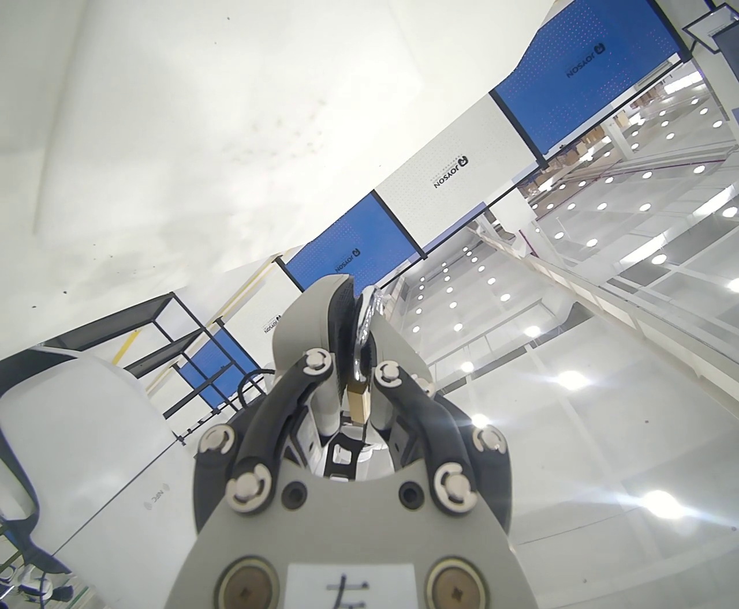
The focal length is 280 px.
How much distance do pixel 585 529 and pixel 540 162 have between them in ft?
24.64

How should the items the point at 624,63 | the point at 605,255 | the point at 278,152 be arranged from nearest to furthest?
the point at 278,152, the point at 624,63, the point at 605,255

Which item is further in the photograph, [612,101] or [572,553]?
[572,553]

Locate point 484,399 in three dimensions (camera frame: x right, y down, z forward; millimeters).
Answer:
(4095, 3054, 8909)

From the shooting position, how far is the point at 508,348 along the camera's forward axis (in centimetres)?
946.9

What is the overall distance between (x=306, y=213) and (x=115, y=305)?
0.982 ft

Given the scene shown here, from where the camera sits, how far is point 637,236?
785.6cm

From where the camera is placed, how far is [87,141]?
0.11 meters

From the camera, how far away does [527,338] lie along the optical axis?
9288 millimetres

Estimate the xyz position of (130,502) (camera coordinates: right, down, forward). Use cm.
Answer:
(-32.1, 27.6, 36.0)

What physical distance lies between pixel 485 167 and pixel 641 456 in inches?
290.56

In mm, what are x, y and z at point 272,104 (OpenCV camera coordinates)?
(-55, -128, 170)

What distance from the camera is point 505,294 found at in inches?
410.37

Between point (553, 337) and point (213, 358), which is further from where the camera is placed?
point (553, 337)

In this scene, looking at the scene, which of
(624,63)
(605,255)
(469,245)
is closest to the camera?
(624,63)

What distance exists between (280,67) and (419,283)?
1305.1cm

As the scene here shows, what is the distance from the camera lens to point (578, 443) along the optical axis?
256.66 inches

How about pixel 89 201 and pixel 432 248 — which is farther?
pixel 432 248

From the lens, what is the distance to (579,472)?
616.4 centimetres

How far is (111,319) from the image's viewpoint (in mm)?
1787

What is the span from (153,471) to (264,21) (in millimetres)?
547

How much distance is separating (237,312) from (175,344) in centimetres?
281.2

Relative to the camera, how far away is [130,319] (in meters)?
2.00
